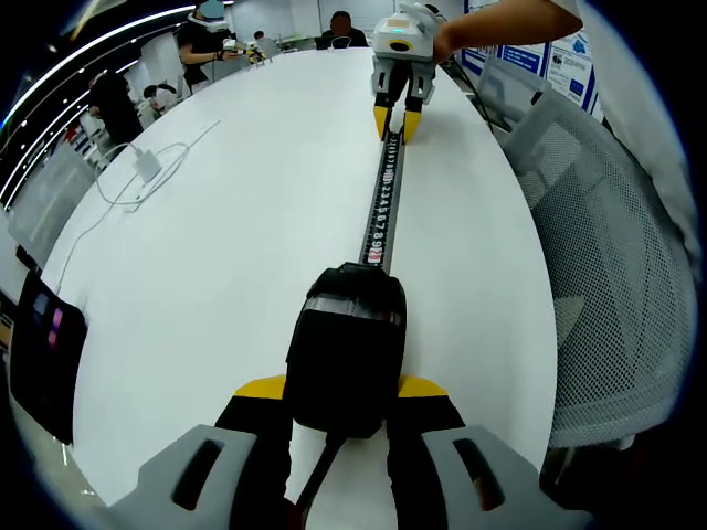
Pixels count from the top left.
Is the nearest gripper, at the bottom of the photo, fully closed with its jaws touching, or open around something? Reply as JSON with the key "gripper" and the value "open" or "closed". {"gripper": "open"}
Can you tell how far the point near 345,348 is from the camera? 0.076 meters
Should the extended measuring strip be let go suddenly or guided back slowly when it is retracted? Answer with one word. Slowly
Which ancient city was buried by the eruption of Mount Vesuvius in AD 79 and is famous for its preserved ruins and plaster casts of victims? Pompeii
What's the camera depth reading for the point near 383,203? 0.216 meters
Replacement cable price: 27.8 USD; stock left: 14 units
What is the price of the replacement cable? The replacement cable costs 27.8 USD.
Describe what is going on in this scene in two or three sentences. A gripper with yellow-tipped jaws holds the body of a black tape measure over a white table, while a second, similar gripper at the far end holds the end of the pulled-out tape. A white cable with a charger lies on the left of the table, and a grey mesh chair stands on the right. Several people are in the background of the brightly lit room.
